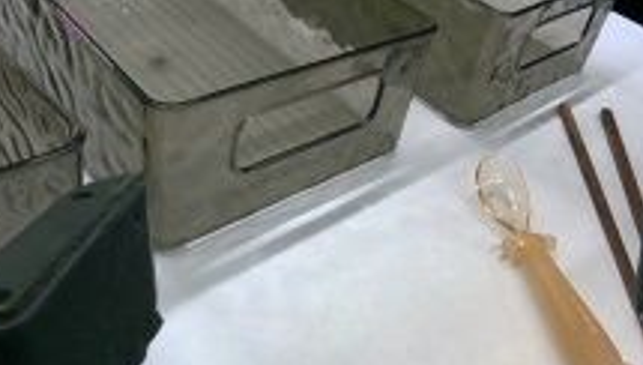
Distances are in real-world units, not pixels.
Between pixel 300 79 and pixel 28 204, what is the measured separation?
0.360ft

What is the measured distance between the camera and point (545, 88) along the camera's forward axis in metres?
0.434

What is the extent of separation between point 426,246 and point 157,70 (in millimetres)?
185

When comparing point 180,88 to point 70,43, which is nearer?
point 70,43

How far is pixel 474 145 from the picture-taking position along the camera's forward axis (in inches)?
14.65

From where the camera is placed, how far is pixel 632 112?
43.4cm

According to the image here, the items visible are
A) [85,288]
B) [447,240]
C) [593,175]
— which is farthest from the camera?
[593,175]

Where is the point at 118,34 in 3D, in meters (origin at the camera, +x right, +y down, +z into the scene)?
(-0.123, -0.090, 0.395)

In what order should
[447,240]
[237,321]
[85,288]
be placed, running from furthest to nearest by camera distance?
[447,240]
[237,321]
[85,288]

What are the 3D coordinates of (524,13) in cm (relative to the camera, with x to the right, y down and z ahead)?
(10.9, -9.1, 34.1)

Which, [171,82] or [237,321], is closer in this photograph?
[237,321]

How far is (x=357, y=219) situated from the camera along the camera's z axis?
309 mm

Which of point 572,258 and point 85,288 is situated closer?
point 85,288

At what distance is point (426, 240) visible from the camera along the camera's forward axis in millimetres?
306

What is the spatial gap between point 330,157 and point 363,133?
22mm

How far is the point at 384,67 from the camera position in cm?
29.5

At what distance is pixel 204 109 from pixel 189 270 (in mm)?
73

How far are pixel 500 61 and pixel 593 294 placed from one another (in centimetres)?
13.6

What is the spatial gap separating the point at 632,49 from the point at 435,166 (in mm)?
265

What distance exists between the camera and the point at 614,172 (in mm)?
374

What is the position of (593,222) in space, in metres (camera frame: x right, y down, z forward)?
(0.144, 0.021, 0.337)

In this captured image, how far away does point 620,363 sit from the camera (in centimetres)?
25.5

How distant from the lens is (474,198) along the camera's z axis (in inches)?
13.19
